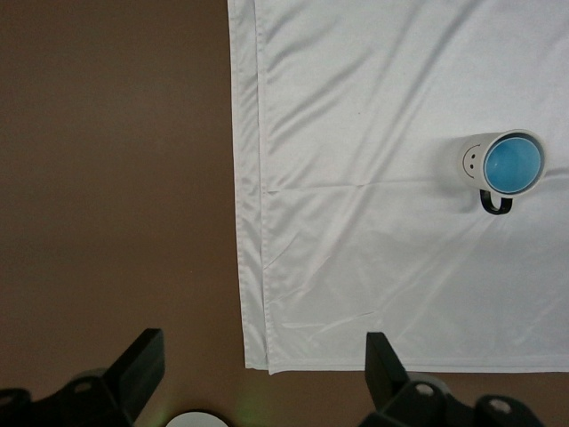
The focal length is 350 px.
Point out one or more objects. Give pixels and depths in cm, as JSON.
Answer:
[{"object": "cloth", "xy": [373, 223], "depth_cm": 58.5}, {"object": "blue cup", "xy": [515, 165], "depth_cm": 49.5}, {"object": "mug", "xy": [467, 160], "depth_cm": 51.9}]

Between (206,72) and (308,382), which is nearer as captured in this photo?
(206,72)

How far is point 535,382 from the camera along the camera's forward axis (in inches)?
25.65

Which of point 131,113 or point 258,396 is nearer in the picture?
point 131,113

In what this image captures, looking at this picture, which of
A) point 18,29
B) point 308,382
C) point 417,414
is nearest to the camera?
point 417,414

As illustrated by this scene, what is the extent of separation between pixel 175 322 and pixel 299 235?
281mm

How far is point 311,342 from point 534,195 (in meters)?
0.460

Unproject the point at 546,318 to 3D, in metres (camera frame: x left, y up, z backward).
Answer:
(-0.471, -0.183, -0.621)

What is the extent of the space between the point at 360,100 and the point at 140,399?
1.688 feet

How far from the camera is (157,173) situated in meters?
0.572

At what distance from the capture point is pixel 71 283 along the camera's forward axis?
2.023 feet

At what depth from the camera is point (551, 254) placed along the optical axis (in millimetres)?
594

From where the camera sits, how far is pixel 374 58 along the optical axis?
529 mm

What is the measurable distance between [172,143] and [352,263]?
36.4cm

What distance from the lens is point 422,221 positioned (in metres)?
0.584

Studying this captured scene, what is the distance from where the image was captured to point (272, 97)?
1.781 ft

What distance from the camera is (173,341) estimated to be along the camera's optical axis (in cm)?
64.0

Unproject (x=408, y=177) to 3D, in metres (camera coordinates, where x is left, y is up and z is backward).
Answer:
(-0.200, 0.066, -0.568)
